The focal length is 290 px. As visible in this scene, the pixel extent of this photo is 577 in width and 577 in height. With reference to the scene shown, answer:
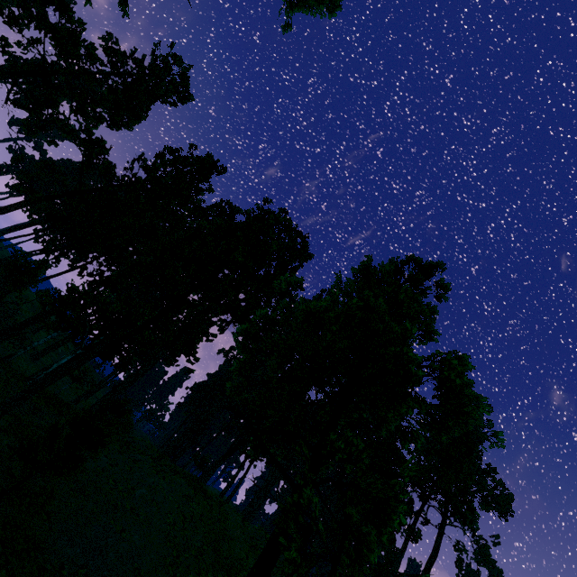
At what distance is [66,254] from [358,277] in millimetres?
66238

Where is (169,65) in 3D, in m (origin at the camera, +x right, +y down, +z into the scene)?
(-14.64, -27.55, 35.62)

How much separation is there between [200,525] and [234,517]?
287 inches

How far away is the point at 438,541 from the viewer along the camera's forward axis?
57031 mm

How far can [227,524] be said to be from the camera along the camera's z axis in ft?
82.9

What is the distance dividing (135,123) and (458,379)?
4078 cm

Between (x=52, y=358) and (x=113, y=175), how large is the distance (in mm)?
46148

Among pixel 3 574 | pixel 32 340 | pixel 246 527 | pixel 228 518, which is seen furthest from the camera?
pixel 32 340

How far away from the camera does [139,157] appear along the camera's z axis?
1099 inches

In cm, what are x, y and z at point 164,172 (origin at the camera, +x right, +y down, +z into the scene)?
(-1297, -1212, 3019)

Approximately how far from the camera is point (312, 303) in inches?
312

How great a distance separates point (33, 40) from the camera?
28.2 m

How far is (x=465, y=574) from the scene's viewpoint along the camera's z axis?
249 ft

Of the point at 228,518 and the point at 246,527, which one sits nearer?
the point at 228,518

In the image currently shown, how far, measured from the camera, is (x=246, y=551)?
25.1 meters

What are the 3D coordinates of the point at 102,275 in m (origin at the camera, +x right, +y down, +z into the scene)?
(-34.77, -2.44, 53.88)

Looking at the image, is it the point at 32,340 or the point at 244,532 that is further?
the point at 32,340

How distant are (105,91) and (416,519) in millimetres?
63075

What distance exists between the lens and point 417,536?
3925 centimetres

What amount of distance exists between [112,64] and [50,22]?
8.39 metres

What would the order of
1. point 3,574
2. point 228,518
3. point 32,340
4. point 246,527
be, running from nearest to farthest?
1. point 3,574
2. point 228,518
3. point 246,527
4. point 32,340

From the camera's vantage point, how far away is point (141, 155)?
28.5 meters
